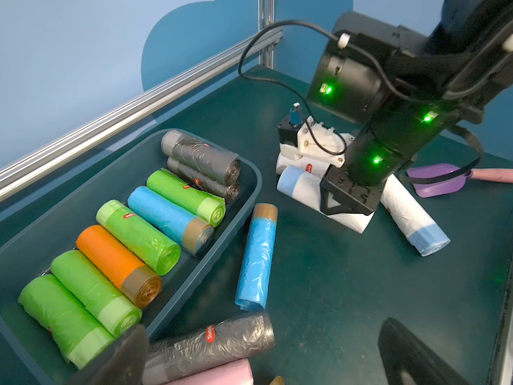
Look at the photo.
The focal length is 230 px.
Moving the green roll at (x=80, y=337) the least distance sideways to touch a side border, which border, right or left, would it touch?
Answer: Left.
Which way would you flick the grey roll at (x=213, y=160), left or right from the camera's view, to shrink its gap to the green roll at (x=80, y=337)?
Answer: Left.
